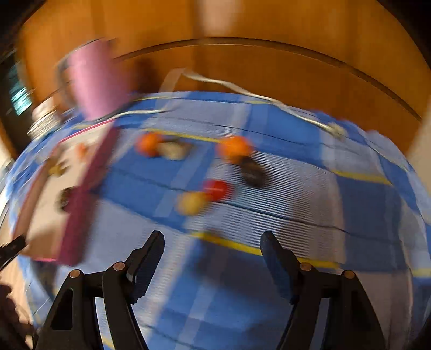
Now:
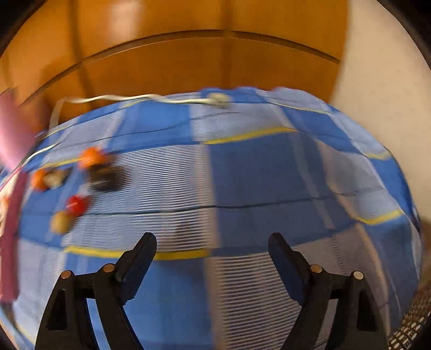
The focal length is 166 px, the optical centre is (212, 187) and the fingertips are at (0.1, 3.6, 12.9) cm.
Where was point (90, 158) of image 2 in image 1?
[238, 147]
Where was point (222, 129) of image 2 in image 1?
[345, 163]
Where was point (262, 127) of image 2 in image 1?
[371, 172]
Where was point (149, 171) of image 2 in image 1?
[290, 181]
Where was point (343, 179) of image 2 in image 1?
[407, 233]
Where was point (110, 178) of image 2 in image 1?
[257, 175]
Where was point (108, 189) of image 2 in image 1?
[253, 185]
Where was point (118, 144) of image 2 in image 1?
[253, 141]
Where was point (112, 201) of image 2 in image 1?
[256, 198]
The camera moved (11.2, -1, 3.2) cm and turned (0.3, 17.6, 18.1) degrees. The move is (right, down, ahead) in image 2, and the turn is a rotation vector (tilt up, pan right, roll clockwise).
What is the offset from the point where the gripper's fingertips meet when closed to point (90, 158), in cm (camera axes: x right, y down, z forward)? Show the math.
In image 1: (238, 147)
Lens distortion: too large to triangulate
Depth by eye: about 17.0 cm
Right of the camera: about -15.8 cm
Down from the camera: about -3.8 cm
From the fingertips = (right, down, depth) - fingertips = (-15.8, -3.8, 17.0) - (0.1, 3.6, 12.9) = (-15.9, -7.4, 4.1) cm
Between the fingers? no
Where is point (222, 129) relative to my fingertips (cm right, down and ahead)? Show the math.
In image 1: (345, 163)
Lens distortion: too large to triangulate
Depth by eye: about 23.5 cm
Right of the camera: about 1.5 cm
Down from the camera: about -8.7 cm
From the fingertips = (right, down, depth) - fingertips = (1.5, -8.7, 23.5) - (0.1, 3.6, 12.9) = (1.4, -12.3, 10.6) cm
Between the fingers? no
